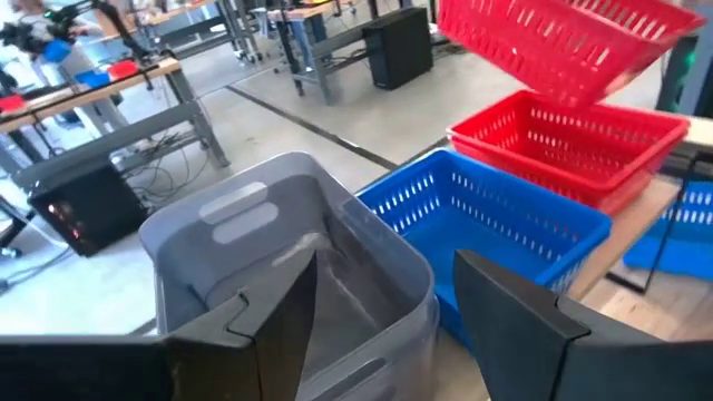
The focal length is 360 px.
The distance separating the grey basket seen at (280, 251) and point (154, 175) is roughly 3.0 m.
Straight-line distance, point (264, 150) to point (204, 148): 0.6 m.
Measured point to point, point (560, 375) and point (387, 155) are 2.5 m apart.
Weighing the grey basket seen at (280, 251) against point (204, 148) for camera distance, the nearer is the grey basket seen at (280, 251).
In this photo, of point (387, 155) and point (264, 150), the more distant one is point (264, 150).
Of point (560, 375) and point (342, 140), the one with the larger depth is point (342, 140).
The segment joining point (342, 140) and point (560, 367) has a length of 2.8 m.
